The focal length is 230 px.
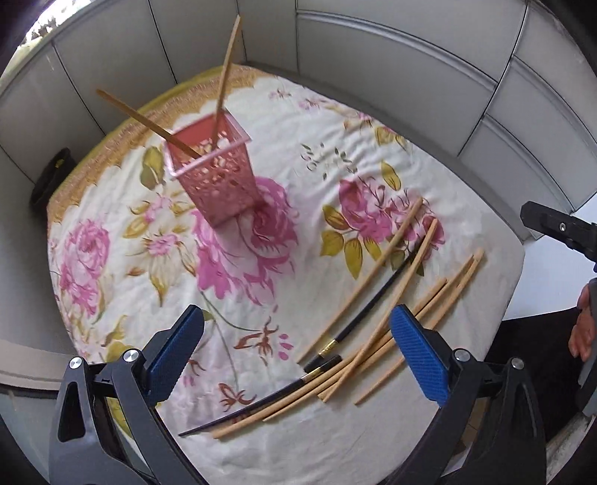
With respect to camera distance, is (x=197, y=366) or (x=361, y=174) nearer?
(x=197, y=366)

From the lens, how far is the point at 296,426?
0.170 metres

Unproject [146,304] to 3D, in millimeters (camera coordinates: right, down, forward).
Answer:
(-181, 71, 223)

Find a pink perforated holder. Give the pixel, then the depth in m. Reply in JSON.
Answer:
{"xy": [214, 175], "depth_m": 0.198}

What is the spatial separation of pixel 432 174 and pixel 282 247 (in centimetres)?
23.9

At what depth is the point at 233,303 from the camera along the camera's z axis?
0.738 feet

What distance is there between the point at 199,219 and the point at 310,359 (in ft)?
0.679

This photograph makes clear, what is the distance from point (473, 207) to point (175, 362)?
1.197 ft

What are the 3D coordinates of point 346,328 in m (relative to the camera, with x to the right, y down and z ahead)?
(0.046, 0.081, 0.209)

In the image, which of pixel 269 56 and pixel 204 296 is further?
pixel 269 56

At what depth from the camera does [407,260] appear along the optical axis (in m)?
0.236

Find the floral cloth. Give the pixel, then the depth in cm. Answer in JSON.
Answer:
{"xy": [123, 283], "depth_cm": 23.3}

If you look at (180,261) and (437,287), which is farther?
(180,261)

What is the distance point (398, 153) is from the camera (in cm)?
29.9

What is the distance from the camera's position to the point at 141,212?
0.899ft

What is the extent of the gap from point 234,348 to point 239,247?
109 millimetres

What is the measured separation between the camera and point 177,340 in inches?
3.16

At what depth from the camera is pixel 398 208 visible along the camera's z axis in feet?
0.862

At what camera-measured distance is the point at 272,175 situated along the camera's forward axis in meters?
0.291
